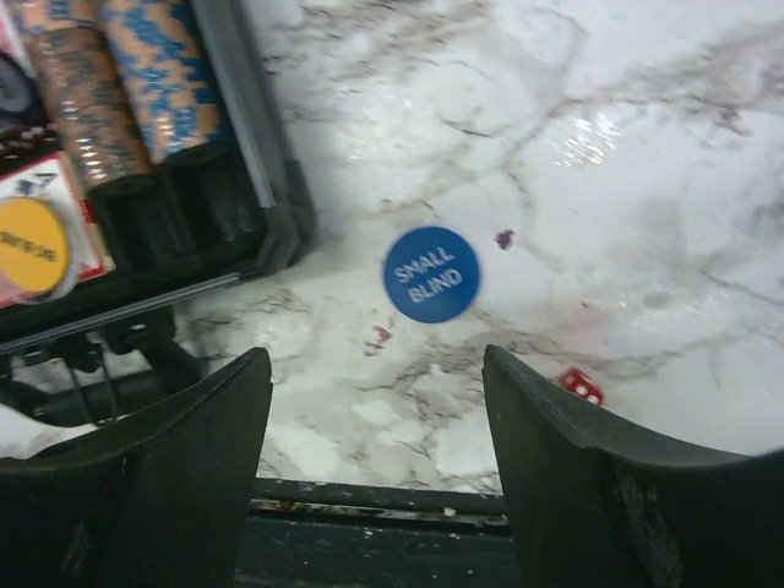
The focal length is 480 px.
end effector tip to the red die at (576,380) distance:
13 centimetres
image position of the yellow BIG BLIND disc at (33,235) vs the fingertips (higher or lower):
higher
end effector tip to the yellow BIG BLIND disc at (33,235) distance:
21 centimetres
